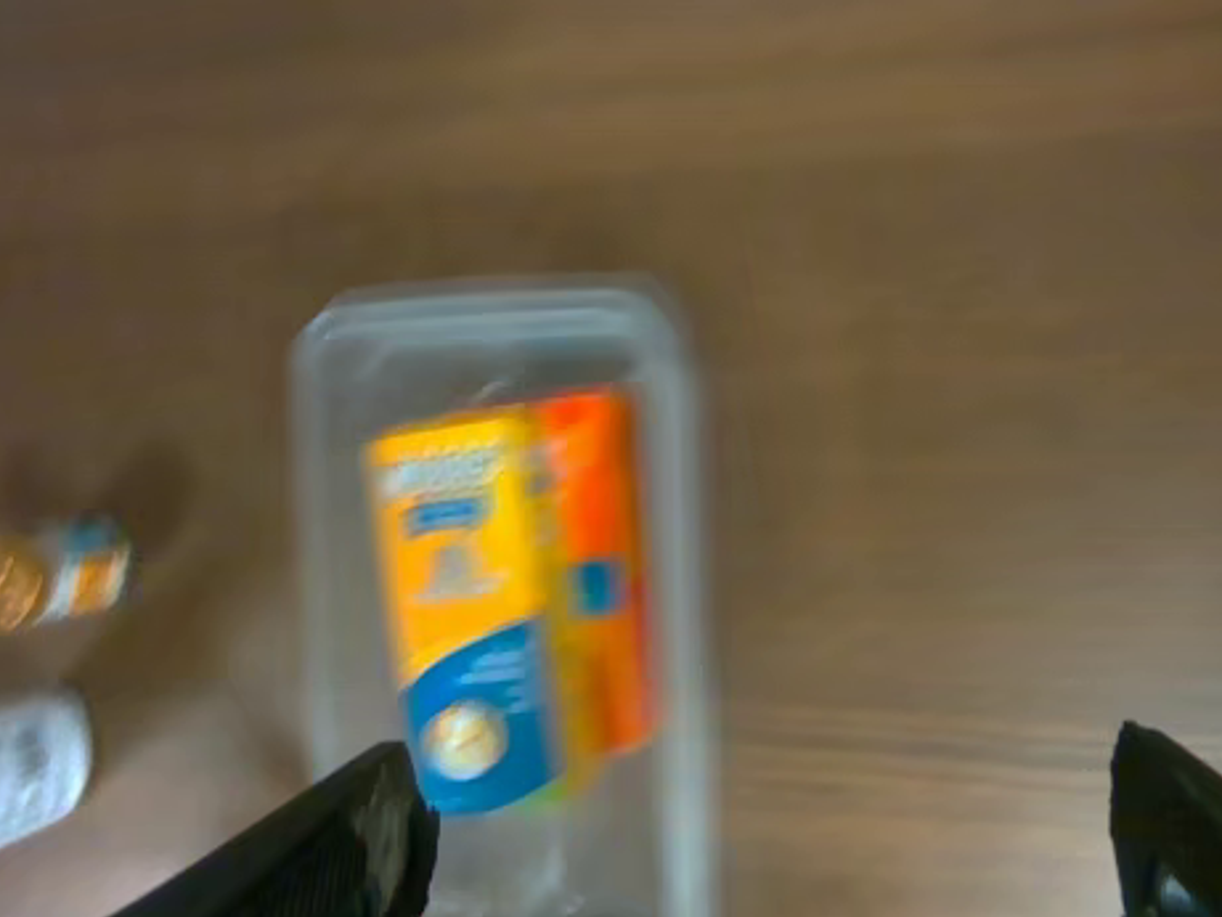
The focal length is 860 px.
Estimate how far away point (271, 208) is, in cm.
40.9
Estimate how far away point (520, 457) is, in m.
0.308
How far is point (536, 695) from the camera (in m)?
0.306
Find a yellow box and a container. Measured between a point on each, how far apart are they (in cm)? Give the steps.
Yellow box: pixel (491, 671), depth: about 30.7 cm
Container: pixel (573, 873), depth: about 39.4 cm
Gap across the image: about 11.4 cm
Depth gap = 39.4 - 30.7 = 8.7 cm
Straight-line distance = sqrt(gap across the image^2 + depth gap^2) = sqrt(11.4^2 + 8.7^2) = 14.3 cm
